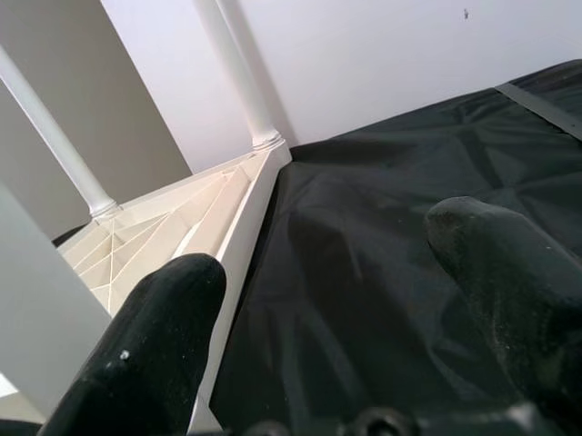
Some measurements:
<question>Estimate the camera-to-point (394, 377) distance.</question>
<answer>19.1 cm</answer>
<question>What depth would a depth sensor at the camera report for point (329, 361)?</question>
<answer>21.8 cm</answer>
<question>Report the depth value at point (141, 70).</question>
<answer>62.3 cm</answer>
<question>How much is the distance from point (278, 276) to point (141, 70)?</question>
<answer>49.0 cm</answer>
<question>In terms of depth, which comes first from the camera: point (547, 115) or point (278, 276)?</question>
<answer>Point (278, 276)</answer>
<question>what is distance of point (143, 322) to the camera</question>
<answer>7.0 cm</answer>
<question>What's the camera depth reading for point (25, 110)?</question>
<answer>60.9 cm</answer>
